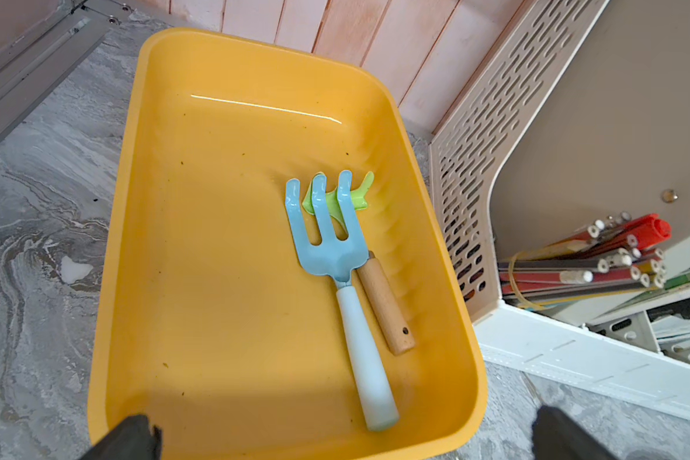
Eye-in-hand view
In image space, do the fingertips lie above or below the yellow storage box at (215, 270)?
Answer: below
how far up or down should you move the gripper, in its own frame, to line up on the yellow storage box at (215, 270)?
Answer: down 10.1 centimetres
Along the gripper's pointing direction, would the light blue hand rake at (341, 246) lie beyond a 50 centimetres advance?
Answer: no
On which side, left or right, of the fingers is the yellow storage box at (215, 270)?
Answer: left
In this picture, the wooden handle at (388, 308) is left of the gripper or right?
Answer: right
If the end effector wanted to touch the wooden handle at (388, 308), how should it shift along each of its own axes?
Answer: right 3.9 centimetres, then down 13.7 centimetres, then forward 19.8 centimetres
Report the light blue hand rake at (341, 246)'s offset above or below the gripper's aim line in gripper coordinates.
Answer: down 10.6 centimetres
